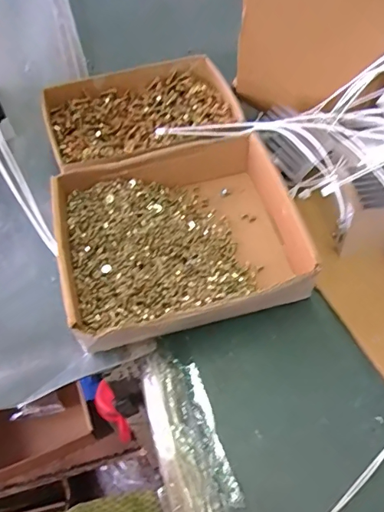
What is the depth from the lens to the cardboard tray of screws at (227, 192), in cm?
42.7
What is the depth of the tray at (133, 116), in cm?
51.8
